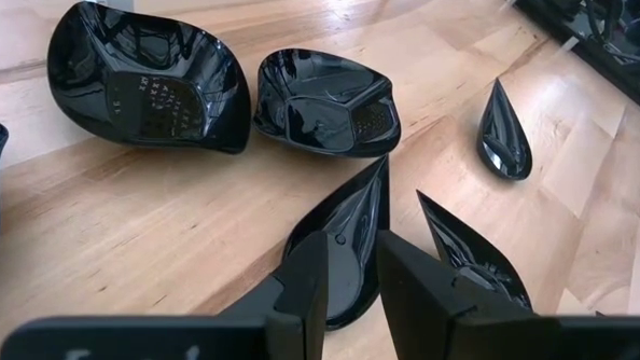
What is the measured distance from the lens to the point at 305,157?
20.7 centimetres

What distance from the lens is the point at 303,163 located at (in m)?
0.204

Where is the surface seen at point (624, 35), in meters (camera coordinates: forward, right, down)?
(0.514, 0.451, -0.215)

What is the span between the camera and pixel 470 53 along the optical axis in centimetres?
38.0

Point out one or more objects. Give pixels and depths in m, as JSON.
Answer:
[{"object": "leaf plate", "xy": [346, 229], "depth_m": 0.174}]

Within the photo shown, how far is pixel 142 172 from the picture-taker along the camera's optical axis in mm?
164

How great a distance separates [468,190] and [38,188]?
24.6cm

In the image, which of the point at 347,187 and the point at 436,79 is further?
the point at 436,79

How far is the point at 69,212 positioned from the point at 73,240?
0.013 m

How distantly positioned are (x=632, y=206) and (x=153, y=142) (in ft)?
1.350

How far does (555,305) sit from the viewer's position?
0.216 m

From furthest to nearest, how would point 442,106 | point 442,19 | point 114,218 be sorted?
point 442,19 > point 442,106 > point 114,218

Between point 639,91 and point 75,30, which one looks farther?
point 639,91

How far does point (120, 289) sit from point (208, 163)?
72 millimetres

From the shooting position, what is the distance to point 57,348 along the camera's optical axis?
0.034 m

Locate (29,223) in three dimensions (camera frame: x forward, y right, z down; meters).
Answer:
(0.135, -0.113, 0.017)

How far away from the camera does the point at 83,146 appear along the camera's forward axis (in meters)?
0.161

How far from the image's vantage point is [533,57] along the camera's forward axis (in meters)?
0.447
